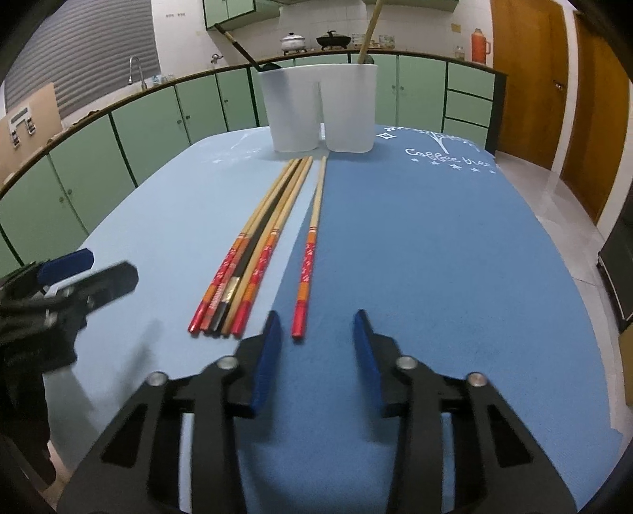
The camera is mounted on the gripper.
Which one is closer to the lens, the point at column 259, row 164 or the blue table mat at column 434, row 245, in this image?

The blue table mat at column 434, row 245.

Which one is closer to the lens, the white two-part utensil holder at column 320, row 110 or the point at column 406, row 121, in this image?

The white two-part utensil holder at column 320, row 110.

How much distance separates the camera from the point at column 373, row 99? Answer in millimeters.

Roughly 246 mm.

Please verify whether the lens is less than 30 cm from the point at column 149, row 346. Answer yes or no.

Yes.

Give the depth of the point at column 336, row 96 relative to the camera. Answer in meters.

Roughly 0.245 m.

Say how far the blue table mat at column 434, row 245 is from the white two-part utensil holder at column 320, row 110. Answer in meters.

Roughly 0.230 m.

